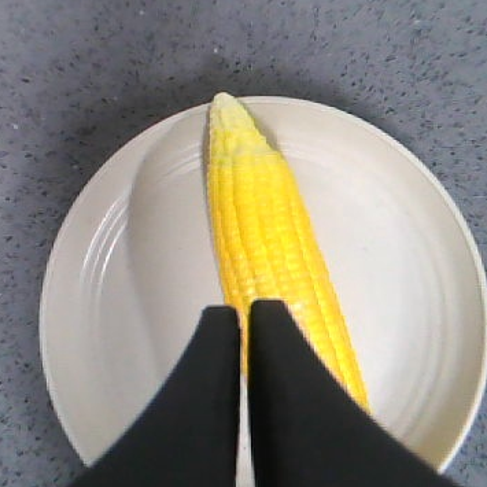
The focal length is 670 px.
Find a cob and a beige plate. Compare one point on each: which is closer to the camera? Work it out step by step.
Cob: pixel (269, 253), depth ≈ 28.1 cm
Beige plate: pixel (132, 277), depth ≈ 31.8 cm
Comparison: 28.1 < 31.8
Closer to the camera: cob
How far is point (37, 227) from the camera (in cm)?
33.1
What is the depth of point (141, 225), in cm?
32.1
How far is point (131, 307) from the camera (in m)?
0.315
